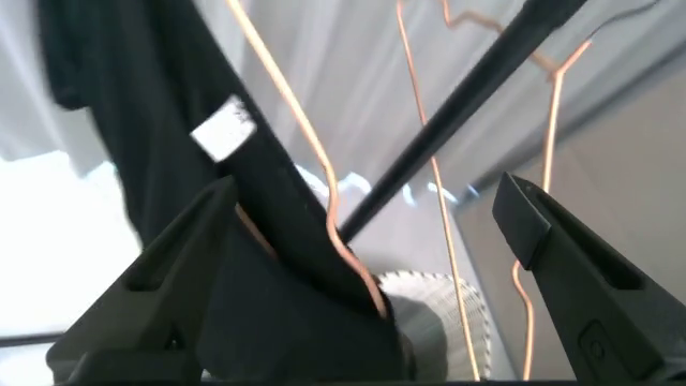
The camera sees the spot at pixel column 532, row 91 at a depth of 103.8 cm.
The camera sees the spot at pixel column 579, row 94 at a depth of 107.3 cm.
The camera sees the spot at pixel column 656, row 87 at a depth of 95.1 cm.
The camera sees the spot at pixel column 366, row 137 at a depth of 115.9 cm.
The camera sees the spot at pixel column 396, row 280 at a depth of 76.3 cm.
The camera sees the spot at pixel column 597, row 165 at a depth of 105.3 cm.
